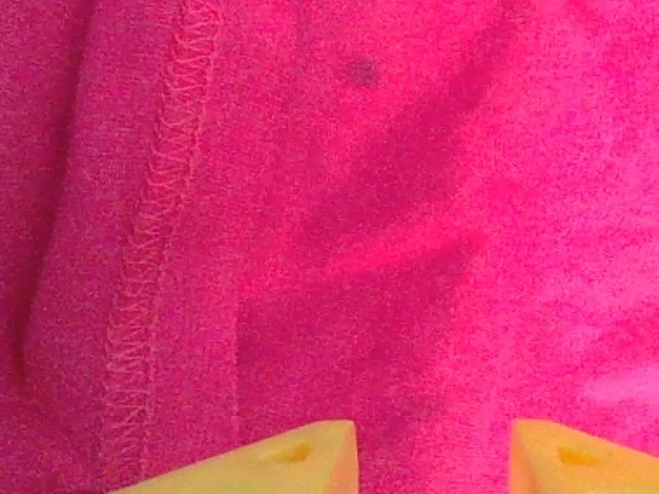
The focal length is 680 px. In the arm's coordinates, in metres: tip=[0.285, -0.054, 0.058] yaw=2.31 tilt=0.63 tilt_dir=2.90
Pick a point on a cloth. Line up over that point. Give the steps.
Cloth: pixel (554, 97)
Where the gripper would land: (328, 374)
Offset right in the image ≈ 0.055 m
Offset up in the image ≈ 0.051 m
Image right, in the arm's axes = (cos(yaw), sin(yaw)) = (cos(2.31), sin(2.31)) = (-0.674, 0.739)
Image up, in the arm's axes = (-sin(yaw), cos(yaw)) = (-0.739, -0.674)
Move = offset right × image right + offset up × image up = 0.055 × (-0.674, 0.739) + 0.051 × (-0.739, -0.674) = (-0.075, 0.006) m
Goal = tip + move = (0.285, -0.054) + (-0.075, 0.006) = (0.210, -0.048) m
Distance to move = √((-0.075)² + 0.006²) = 0.075 m
Lined up before the move (within 0.02 m)? 0.075 ≥ 0.02, so no
